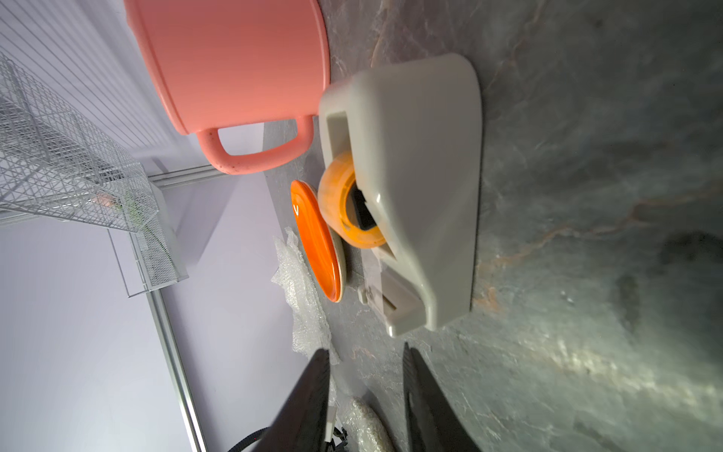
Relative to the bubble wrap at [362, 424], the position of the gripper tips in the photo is higher.
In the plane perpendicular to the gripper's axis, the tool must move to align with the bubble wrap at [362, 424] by 0.2 centimeters to the right and 29.7 centimeters down.
